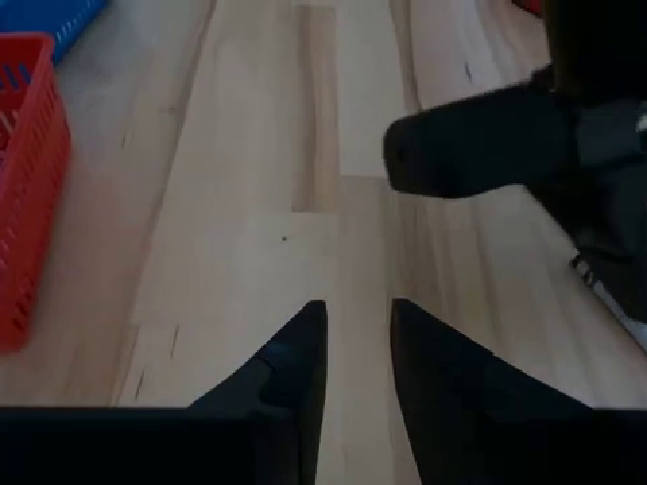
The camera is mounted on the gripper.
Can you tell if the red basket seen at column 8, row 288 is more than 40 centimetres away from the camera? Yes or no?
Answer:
no
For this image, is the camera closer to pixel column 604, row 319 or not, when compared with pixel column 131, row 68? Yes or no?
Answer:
yes
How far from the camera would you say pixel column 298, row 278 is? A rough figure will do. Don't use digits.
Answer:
twenty centimetres
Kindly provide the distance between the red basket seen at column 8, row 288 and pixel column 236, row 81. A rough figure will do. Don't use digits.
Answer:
eighteen centimetres
